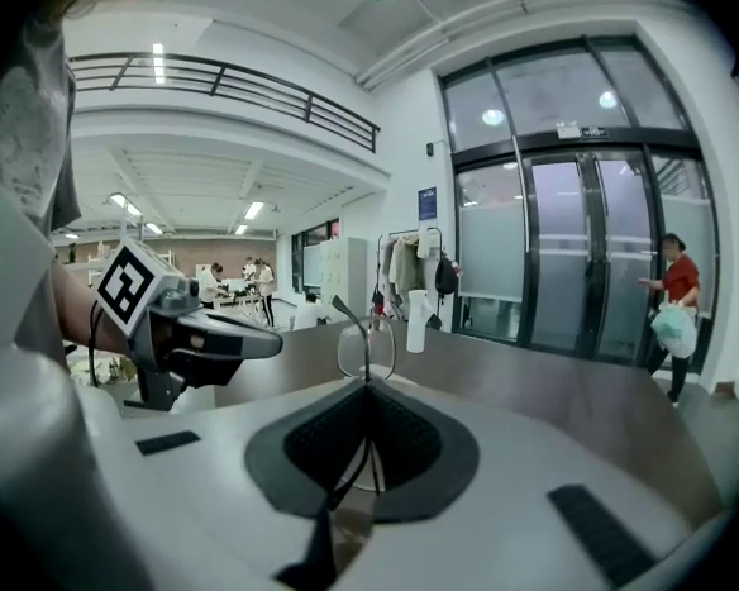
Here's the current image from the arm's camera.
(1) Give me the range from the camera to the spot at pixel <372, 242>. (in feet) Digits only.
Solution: 11.0
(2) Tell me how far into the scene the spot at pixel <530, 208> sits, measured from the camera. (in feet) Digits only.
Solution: 5.7
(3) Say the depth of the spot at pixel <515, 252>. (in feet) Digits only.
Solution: 6.5
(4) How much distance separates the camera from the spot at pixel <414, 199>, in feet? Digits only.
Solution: 8.5
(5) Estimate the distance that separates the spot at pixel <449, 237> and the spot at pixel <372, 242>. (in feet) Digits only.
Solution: 4.6
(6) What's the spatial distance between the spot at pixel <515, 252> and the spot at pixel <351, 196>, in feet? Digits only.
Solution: 10.2
